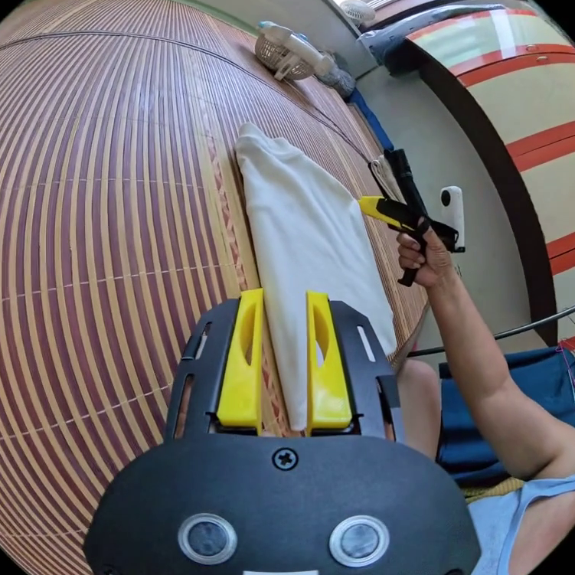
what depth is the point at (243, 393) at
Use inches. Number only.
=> 2.7
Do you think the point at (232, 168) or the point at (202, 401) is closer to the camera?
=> point at (202, 401)
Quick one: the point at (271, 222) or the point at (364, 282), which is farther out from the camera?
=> point at (364, 282)
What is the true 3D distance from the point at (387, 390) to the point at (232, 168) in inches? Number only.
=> 10.0
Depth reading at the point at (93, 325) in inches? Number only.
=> 3.9
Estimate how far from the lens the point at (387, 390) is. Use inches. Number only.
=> 2.7
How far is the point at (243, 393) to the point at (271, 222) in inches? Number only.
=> 7.2
